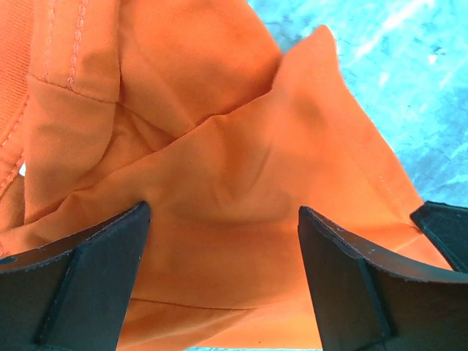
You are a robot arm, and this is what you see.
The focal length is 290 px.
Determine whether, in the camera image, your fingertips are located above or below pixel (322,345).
above

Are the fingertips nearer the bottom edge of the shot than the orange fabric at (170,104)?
yes

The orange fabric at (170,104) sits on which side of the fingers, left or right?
left

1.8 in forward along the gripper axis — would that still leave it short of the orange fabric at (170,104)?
no

